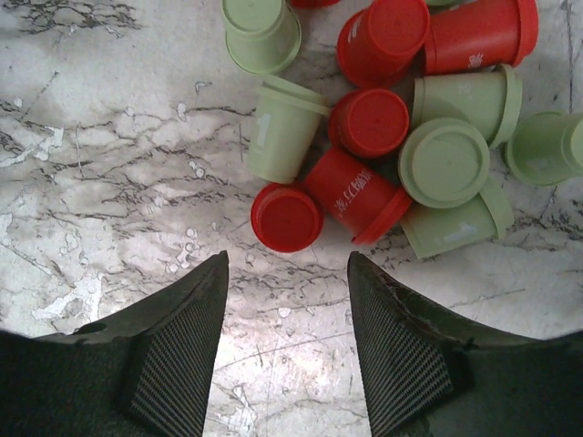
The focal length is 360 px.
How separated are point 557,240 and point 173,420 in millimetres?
201

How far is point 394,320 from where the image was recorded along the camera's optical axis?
0.082 metres

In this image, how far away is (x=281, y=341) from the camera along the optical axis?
0.199 metres

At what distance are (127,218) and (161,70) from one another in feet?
0.259

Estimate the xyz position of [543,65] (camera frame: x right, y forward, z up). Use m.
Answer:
(0.124, 0.176, 0.077)

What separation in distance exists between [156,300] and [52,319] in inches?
5.94

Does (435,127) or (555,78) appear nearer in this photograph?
(435,127)

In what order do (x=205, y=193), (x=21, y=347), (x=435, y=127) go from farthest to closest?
(x=205, y=193) > (x=435, y=127) > (x=21, y=347)

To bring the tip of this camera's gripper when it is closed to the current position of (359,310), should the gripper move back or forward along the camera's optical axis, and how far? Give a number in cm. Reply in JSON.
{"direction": "back", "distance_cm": 2.5}

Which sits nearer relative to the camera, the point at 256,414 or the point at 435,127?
the point at 435,127

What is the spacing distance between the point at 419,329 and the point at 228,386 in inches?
6.36

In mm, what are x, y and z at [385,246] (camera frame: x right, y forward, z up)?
(49, 190, -14)

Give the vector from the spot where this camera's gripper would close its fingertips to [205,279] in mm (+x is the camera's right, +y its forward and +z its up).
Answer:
(-22, -36, -1)

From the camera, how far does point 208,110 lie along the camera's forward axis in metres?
0.183

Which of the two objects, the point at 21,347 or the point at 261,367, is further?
the point at 261,367

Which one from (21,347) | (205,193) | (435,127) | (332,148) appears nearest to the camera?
(21,347)

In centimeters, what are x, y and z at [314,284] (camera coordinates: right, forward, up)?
(1.1, 19.4, -3.5)

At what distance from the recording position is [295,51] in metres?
0.169

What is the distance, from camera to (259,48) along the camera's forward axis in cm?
14.9

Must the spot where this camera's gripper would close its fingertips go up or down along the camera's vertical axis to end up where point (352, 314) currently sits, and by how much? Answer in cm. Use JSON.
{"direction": "down", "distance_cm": 1.8}

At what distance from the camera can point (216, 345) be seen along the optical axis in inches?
5.13

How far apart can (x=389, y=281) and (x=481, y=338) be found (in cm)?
4.4

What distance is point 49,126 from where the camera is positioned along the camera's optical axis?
0.186 m

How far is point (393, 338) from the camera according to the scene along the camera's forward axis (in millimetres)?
83

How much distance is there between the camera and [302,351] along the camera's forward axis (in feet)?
0.654

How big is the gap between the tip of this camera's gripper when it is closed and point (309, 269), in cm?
4.7

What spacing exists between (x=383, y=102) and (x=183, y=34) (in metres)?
0.109
